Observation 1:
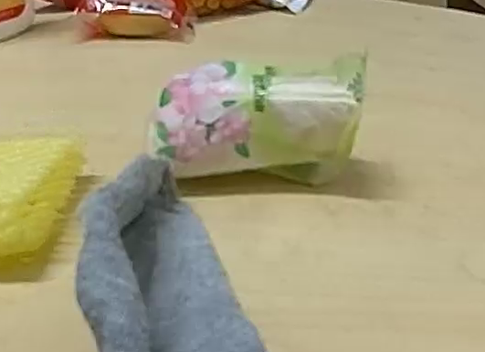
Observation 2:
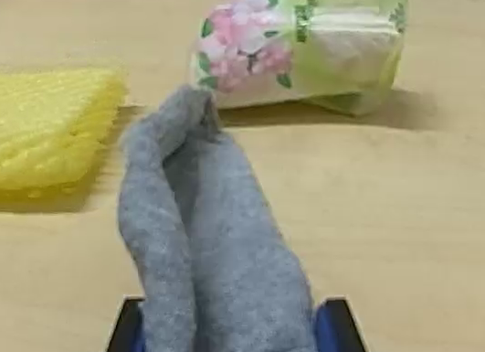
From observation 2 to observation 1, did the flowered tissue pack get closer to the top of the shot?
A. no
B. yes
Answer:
A
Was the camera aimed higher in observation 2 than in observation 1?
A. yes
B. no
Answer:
B
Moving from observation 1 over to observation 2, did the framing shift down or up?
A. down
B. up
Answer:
A
